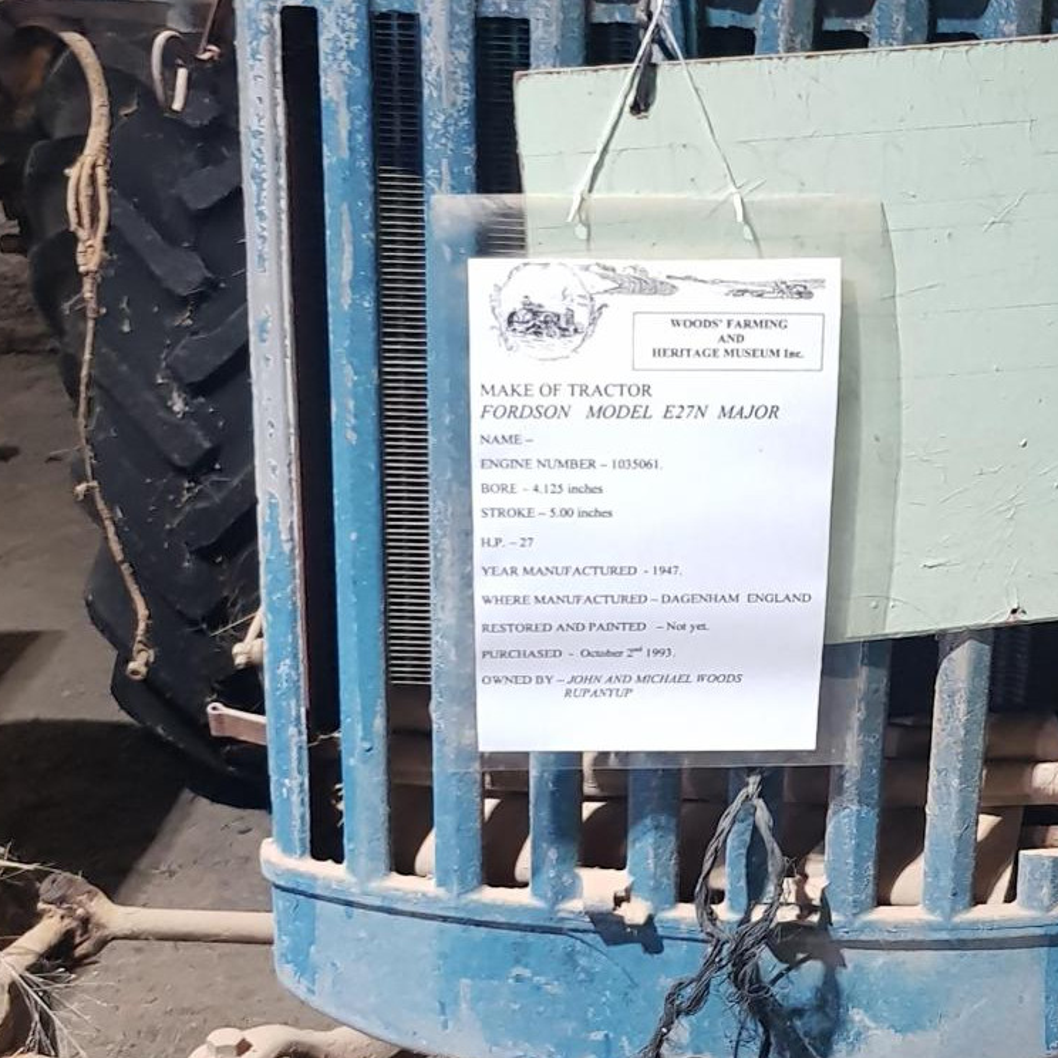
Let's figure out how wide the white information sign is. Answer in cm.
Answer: about 21cm
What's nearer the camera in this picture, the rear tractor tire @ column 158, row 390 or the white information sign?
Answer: the white information sign
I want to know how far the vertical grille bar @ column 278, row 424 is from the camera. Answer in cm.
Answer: about 145cm
